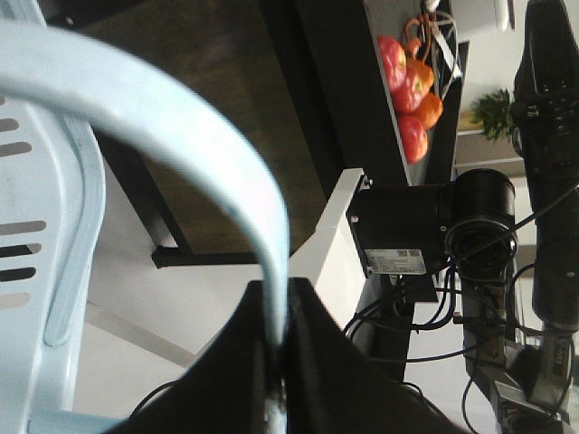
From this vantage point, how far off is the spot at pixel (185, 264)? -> 129.5 cm
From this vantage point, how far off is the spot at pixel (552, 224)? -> 39.2 cm
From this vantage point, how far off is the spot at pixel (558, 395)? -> 41.2 cm
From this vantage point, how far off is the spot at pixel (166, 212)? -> 121.1 cm
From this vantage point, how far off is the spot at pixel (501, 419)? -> 44.5 cm
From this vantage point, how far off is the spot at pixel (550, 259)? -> 40.4 cm
